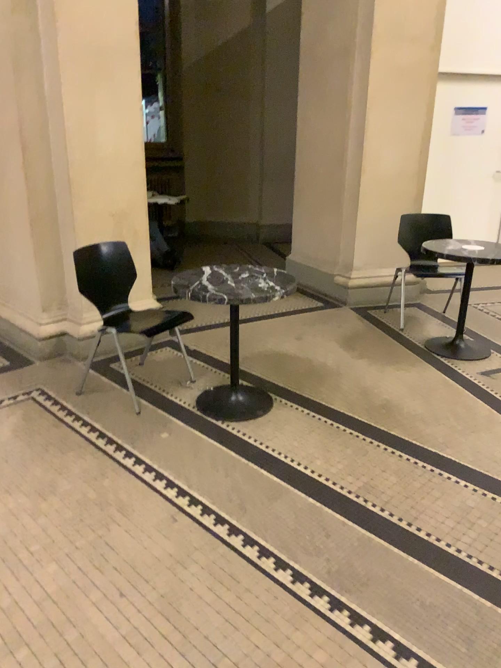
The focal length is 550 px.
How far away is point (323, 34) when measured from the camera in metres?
4.64

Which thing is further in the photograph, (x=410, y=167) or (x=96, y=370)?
(x=410, y=167)

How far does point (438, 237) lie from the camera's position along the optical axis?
14.7ft

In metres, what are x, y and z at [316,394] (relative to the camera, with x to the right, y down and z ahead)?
(0.38, 0.39, 3.20)

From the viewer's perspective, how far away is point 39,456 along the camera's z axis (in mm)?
2566

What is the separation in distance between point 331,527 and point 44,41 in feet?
9.97

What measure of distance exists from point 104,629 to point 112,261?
6.04 ft

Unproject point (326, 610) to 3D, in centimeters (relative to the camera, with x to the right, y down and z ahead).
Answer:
(24, 90, 175)

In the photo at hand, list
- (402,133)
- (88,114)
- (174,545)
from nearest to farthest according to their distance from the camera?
(174,545), (88,114), (402,133)

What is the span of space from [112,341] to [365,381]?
1.68 meters

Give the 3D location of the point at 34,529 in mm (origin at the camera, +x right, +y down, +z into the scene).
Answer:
(-814, 767, 2096)

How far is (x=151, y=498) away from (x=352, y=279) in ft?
10.3

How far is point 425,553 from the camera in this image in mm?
2002

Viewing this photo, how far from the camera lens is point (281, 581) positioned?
186 centimetres

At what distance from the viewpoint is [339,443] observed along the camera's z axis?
8.84ft

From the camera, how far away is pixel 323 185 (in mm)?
4891

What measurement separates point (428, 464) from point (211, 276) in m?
1.38

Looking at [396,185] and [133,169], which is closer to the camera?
[133,169]

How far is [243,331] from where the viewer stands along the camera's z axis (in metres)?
4.08

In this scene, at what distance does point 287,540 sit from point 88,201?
95.6 inches

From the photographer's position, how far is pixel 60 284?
145 inches

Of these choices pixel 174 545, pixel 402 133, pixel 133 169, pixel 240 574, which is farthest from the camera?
pixel 402 133

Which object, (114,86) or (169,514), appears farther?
(114,86)
